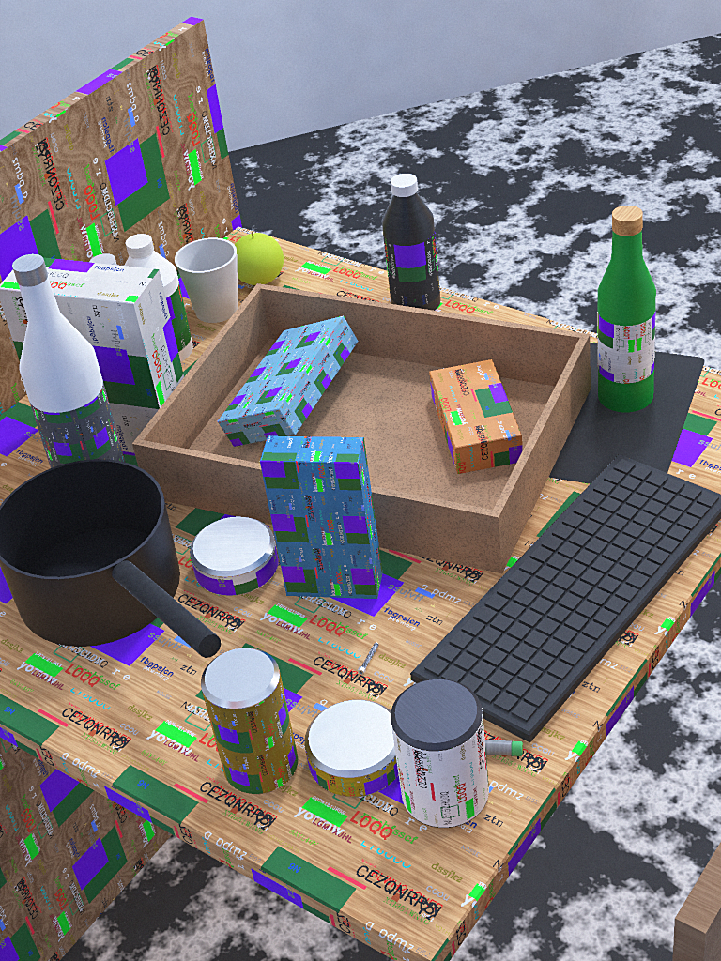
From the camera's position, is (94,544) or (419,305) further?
(419,305)

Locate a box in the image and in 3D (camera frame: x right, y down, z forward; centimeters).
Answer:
(475, 417), at (12.1, -6.7, 160.2)

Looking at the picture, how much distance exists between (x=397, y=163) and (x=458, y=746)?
285.0 cm

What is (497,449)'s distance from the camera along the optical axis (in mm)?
1579

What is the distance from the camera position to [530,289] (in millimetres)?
3382

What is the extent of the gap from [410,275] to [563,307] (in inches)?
62.61

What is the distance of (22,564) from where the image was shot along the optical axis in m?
1.537

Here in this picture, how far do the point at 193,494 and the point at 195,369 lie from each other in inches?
6.05

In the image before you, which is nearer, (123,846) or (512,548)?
(512,548)

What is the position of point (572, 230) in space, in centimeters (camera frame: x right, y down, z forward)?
(49.3, -58.3, 354.3)

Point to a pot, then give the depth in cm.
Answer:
[89,537], 158.0 cm

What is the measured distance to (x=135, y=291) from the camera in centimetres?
154.3

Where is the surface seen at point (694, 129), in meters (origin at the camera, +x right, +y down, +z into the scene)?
(0.840, -0.882, 3.828)

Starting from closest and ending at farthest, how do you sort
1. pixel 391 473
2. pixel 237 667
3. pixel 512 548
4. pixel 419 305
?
pixel 237 667 < pixel 512 548 < pixel 391 473 < pixel 419 305

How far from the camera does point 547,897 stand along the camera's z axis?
222.1 cm

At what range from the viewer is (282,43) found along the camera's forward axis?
385.8 cm

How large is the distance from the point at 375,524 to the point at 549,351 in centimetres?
33.2

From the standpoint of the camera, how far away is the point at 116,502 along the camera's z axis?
1.561m

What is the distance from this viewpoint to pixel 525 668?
1.365m
